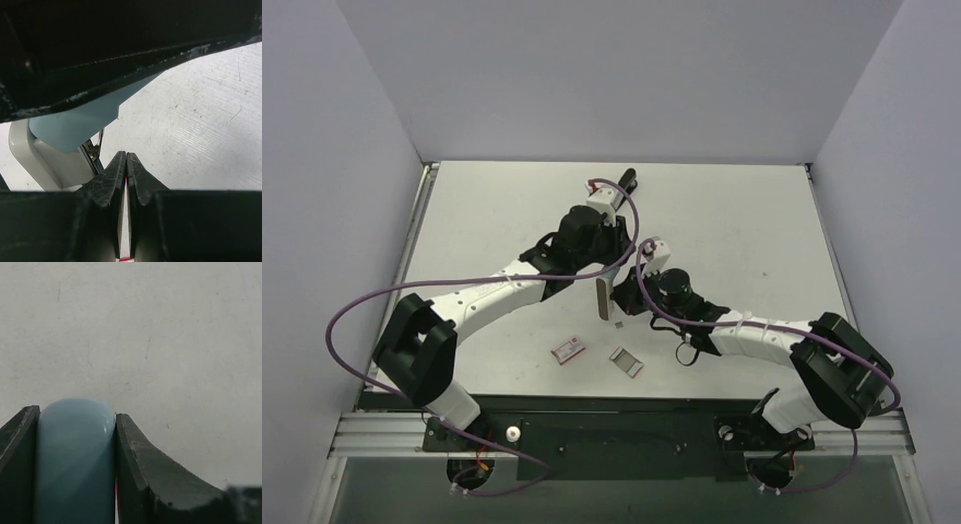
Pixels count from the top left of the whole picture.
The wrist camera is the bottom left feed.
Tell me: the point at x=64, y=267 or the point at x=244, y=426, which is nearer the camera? the point at x=64, y=267
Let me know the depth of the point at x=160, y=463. 3.7 inches
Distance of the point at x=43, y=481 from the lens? 4.8 inches
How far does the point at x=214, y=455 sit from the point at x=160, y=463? 11.8 inches
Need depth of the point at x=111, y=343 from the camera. 13.8 inches
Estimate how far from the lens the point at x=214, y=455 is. 15.0 inches
